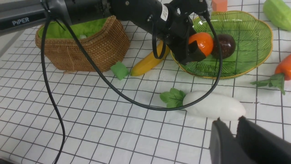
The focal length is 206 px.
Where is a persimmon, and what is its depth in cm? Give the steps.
Location: (202, 43)
Endpoints: (193, 35), (212, 49)
Span in the image = √((212 - 193)² + (49 - 35)²) = 24 px
Actual span ≈ 5.5 cm
Distance = focal length · actual span / span in the image = 206 · 5.5 / 24 = 47.2 cm
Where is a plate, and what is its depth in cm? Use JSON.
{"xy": [250, 65], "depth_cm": 49.8}
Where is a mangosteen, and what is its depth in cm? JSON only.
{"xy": [223, 45], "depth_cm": 49.9}
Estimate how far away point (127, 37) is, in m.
0.68
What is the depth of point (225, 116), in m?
0.42
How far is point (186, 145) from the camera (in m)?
0.43
